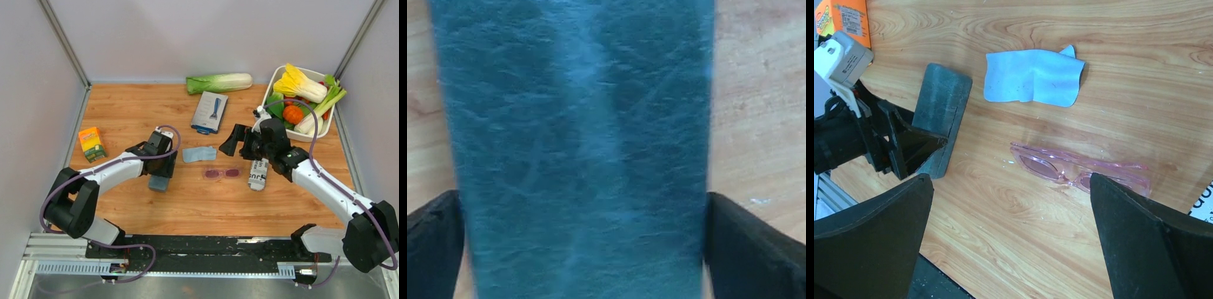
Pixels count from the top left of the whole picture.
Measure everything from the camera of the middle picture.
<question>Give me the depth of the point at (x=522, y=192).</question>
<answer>0.129 m</answer>
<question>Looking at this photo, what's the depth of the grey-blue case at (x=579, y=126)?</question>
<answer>0.123 m</answer>
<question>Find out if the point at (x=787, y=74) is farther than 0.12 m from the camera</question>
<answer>Yes</answer>
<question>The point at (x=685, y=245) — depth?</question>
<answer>0.139 m</answer>
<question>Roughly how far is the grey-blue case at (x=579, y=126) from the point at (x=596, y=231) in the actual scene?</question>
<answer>0.030 m</answer>
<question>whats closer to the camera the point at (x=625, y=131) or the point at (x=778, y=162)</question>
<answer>The point at (x=625, y=131)</answer>
